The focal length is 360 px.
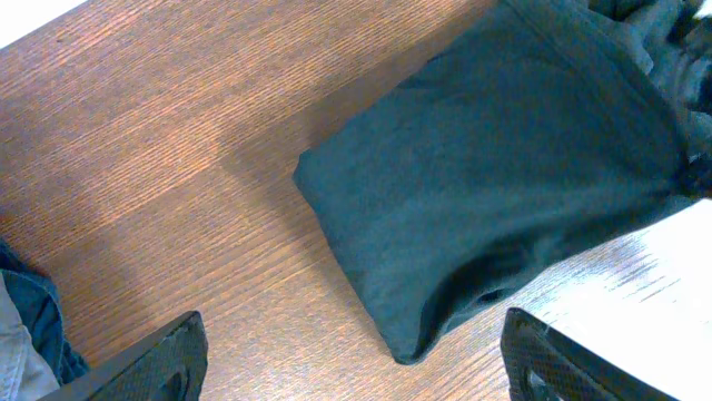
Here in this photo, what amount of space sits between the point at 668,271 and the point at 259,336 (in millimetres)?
334

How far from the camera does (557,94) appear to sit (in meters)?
0.246

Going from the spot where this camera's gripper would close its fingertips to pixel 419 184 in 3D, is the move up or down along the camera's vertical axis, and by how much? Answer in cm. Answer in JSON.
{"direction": "up", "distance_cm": 4.5}

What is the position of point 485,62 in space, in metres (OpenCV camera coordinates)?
(0.091, -0.098, 0.254)

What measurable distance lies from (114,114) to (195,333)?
247 millimetres

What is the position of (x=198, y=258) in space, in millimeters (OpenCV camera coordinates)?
(-121, 44, 274)

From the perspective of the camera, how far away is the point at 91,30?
263 millimetres

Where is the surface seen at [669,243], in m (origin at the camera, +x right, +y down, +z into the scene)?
(0.255, 0.035, 0.293)

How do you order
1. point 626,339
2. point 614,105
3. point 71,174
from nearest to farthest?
1. point 614,105
2. point 71,174
3. point 626,339

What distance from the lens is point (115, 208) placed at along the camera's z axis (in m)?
0.269

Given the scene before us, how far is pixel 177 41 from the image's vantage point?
267 millimetres

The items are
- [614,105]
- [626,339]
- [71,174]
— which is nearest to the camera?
[614,105]

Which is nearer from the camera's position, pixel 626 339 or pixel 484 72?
pixel 484 72

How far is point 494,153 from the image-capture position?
247 mm

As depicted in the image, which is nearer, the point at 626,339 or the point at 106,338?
the point at 106,338

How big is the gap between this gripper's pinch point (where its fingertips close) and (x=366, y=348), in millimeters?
205

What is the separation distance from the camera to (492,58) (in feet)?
0.834

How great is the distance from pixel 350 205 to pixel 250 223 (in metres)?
0.082

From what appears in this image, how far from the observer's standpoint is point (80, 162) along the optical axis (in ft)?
0.874

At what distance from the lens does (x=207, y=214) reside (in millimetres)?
273

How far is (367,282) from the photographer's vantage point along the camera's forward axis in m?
0.260

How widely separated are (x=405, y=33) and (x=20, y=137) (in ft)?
0.973

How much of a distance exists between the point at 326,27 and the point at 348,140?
0.092 m

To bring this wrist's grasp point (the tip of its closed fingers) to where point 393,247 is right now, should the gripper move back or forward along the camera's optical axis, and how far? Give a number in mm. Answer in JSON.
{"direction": "forward", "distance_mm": 157}

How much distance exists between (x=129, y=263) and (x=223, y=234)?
7.3cm

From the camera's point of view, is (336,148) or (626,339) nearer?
(336,148)

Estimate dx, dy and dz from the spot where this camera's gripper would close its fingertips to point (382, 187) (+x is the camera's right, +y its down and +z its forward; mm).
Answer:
(18, -43, 150)
